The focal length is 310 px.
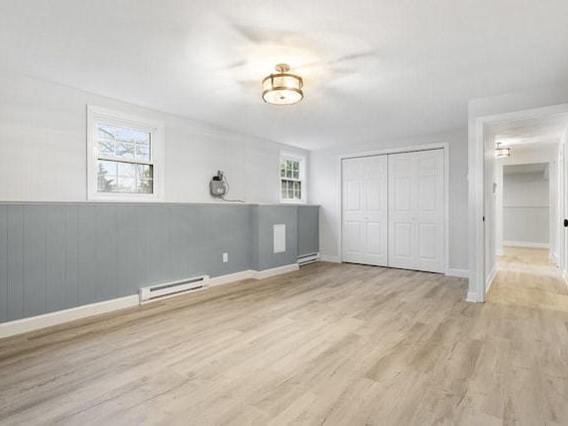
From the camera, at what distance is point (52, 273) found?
306cm

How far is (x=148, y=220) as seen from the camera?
384cm

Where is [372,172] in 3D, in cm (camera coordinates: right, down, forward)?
(173, -80, 612)

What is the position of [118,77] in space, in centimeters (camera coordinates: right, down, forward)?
(-163, -134, 310)

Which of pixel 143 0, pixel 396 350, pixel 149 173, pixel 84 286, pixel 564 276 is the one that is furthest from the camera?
pixel 564 276

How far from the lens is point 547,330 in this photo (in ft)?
9.43

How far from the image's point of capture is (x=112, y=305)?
3475 mm

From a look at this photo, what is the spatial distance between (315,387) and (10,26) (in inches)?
128

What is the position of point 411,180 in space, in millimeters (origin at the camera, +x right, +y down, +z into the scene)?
(2304, -594, 5661)

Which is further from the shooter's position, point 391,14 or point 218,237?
point 218,237

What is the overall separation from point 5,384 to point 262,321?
1.91m

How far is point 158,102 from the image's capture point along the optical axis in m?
3.82

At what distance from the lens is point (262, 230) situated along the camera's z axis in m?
5.13

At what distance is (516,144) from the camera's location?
243 inches

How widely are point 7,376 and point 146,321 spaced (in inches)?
44.8

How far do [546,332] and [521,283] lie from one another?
7.29 feet

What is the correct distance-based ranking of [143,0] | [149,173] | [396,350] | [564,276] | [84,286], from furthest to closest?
[564,276], [149,173], [84,286], [396,350], [143,0]

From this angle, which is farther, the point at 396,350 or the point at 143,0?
the point at 396,350

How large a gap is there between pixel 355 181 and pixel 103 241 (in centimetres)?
460

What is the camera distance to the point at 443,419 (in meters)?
1.64

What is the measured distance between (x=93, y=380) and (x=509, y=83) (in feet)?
14.8

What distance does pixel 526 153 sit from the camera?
712 centimetres

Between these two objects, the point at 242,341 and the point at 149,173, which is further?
the point at 149,173
